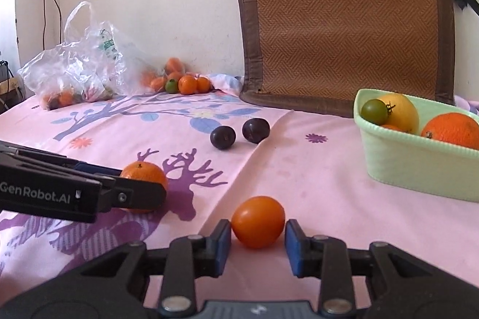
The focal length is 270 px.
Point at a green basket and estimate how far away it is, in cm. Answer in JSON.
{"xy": [434, 175], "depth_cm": 18.9}
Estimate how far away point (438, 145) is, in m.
0.169
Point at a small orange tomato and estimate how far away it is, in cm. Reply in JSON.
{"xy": [258, 221], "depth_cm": 13.5}
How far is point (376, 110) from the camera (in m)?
0.240
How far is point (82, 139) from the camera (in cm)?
29.7
